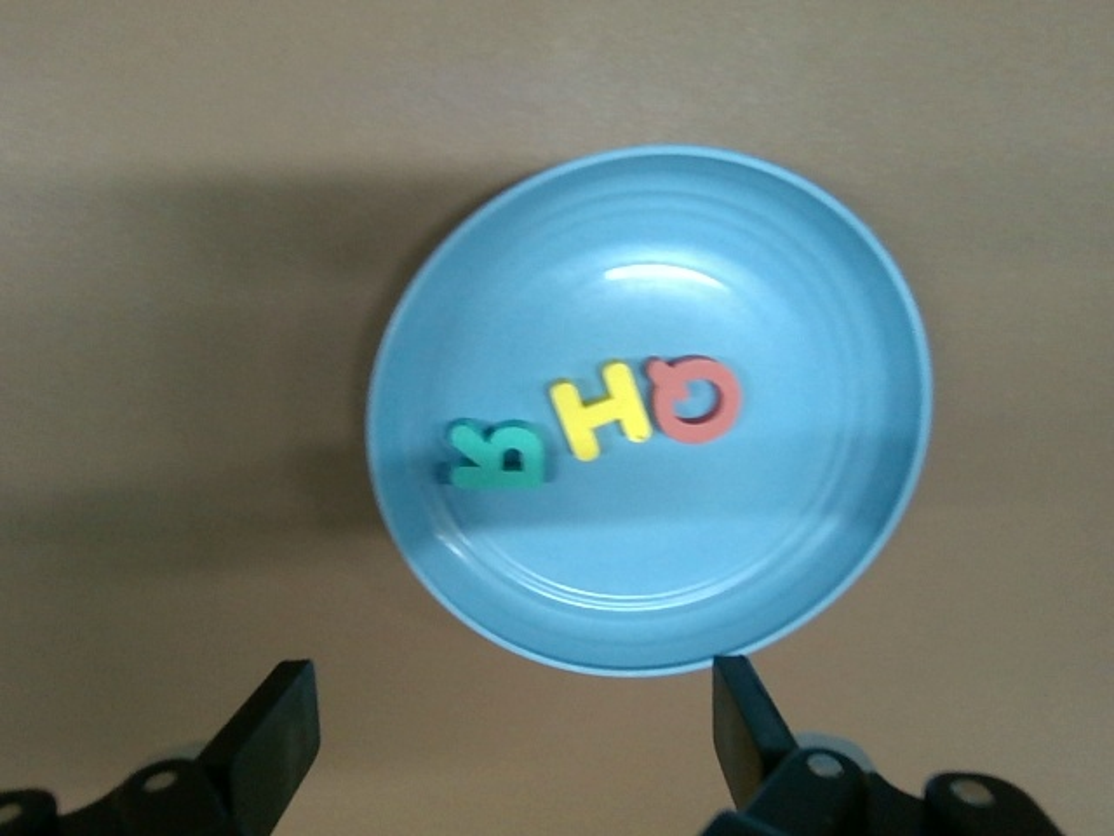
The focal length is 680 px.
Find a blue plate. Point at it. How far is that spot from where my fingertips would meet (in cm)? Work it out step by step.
Where the fingertips would meet: at (516, 666), depth ≈ 16.4 cm
Blue plate: at (655, 556), depth ≈ 27.3 cm
Forward = object depth − fingertip depth = 27.3 − 16.4 = 10.9 cm
Right of the fingertips ≈ 4.9 cm
Down from the fingertips ≈ -0.5 cm
Total distance = √(forward² + right² + down²) = √(10.9² + 4.9² + (-0.5)²) = 12.0 cm
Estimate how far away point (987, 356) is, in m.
0.258
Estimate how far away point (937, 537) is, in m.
0.284
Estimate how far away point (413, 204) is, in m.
0.229
